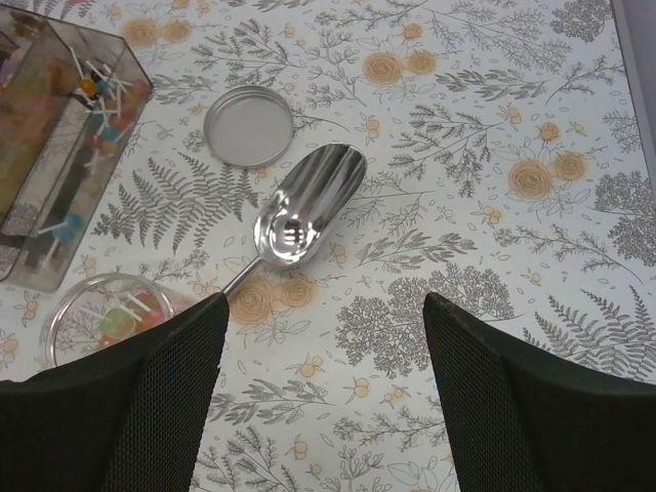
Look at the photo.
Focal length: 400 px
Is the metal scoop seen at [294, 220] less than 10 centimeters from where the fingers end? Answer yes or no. no
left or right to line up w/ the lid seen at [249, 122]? left
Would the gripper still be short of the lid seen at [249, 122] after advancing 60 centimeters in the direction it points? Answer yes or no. no
